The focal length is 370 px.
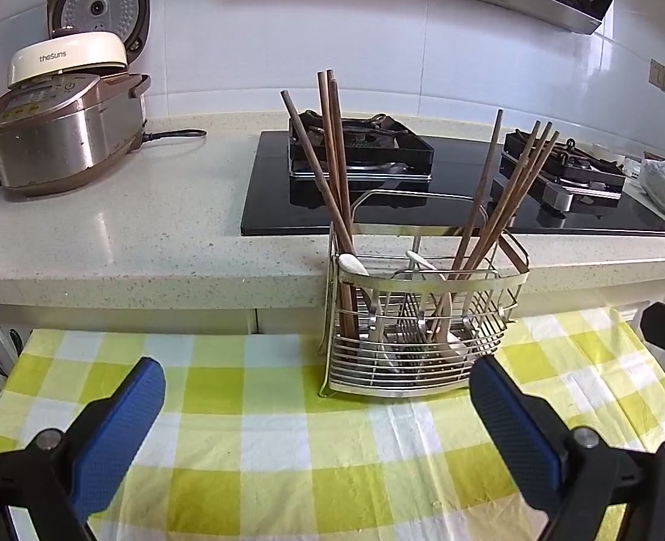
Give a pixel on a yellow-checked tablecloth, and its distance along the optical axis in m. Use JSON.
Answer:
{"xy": [307, 469], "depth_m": 0.271}

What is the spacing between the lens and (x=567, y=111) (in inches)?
34.16

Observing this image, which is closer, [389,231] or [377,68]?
[389,231]

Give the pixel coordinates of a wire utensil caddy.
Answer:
[424,337]

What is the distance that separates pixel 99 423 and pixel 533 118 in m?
1.120

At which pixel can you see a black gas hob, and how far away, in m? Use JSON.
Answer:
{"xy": [445, 186], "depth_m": 0.525}

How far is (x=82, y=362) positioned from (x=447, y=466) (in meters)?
0.379

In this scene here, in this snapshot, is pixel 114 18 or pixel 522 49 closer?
pixel 114 18

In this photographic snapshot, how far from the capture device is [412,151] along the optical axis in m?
0.510

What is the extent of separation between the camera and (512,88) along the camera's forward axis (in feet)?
2.698

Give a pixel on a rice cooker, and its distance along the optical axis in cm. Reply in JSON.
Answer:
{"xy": [67, 132], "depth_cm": 41.9}

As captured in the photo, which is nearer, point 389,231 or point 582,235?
point 389,231

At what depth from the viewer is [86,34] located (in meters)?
0.391

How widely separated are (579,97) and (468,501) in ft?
3.665

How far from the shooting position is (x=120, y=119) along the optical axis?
0.529m

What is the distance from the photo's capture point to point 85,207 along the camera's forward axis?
436 mm

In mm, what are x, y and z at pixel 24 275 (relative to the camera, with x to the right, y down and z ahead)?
(-328, 9, 297)

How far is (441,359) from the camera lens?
1.027 ft

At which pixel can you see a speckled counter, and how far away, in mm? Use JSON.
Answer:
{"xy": [127, 234], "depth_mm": 376}

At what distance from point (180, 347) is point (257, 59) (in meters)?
0.663

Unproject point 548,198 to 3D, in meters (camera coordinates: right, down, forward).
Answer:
(0.323, -0.103, 0.479)

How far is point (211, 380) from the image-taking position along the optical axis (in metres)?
0.338
